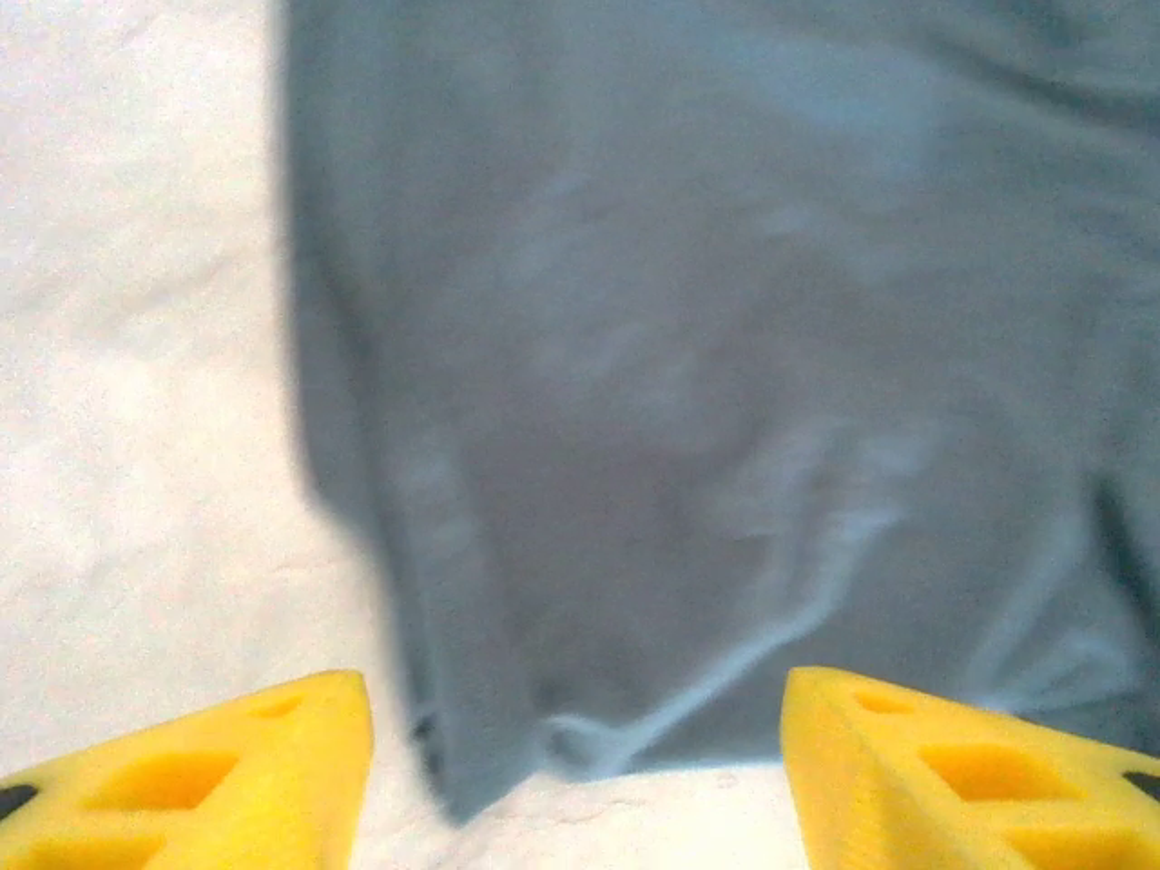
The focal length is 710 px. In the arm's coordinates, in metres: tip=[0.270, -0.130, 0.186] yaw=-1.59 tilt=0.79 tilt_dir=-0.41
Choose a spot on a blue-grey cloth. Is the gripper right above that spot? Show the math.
Blue-grey cloth: pixel (727, 325)
Where the gripper would land: (399, 660)
Error right in the picture ~ 0.134 m
Error up in the picture ~ 0.141 m
Picture right, in the arm's axes = (cos(yaw), sin(yaw)) = (cos(-1.59), sin(-1.59)) = (-0.019, -1.000)
Picture up, in the arm's axes = (-sin(yaw), cos(yaw)) = (1.000, -0.019)
Move = error right * picture right + error up * picture up = 0.134 * (-0.019, -1.000) + 0.141 * (1.000, -0.019) = (0.138, -0.137) m
New position = tip + move = (0.270, -0.130) + (0.138, -0.137) = (0.408, -0.267) m
Distance to move = sqrt(0.138**2 + (-0.137)**2) = 0.194 m
Lined up (within 0.02 m)? 0.194 >= 0.02, so no
